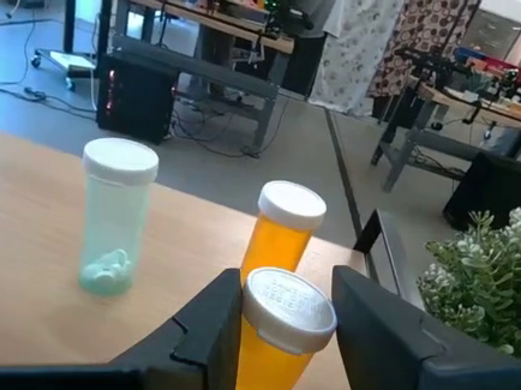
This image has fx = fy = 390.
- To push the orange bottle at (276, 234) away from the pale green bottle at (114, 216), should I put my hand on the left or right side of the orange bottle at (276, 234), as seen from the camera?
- left
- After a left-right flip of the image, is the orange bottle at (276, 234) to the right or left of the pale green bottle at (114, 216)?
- left
